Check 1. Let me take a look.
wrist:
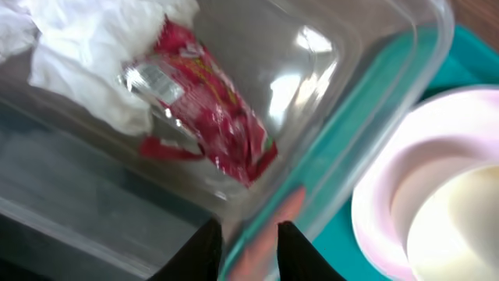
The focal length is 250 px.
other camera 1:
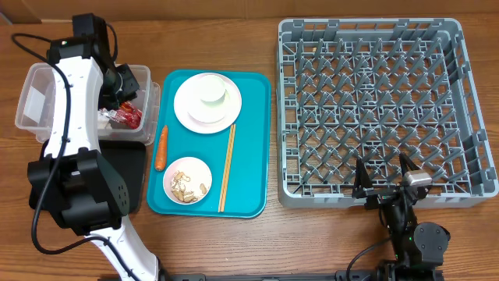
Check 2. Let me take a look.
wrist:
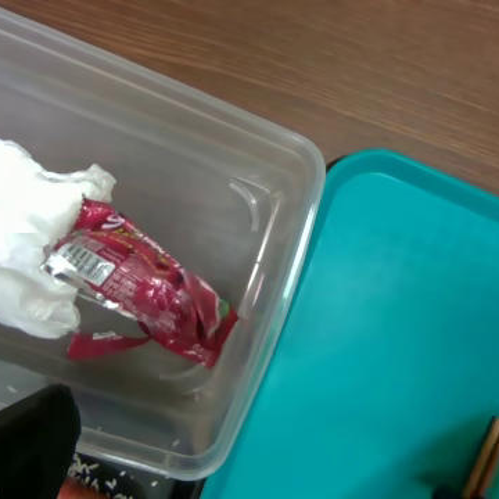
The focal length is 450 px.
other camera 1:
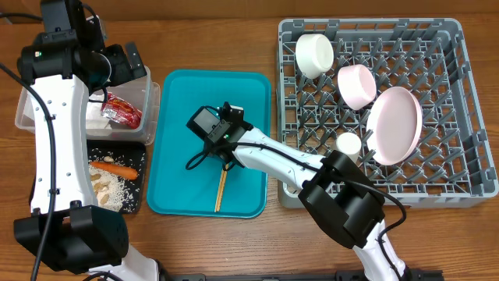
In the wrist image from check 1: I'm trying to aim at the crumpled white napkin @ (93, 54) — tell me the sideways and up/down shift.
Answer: 10.5 centimeters to the left, 5.0 centimeters up
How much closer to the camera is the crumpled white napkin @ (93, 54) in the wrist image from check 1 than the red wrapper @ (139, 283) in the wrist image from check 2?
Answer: 8.8 centimeters
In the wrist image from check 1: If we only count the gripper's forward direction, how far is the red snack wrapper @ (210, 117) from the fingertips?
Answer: 10.8 centimeters
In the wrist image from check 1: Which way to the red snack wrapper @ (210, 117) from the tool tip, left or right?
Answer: Left
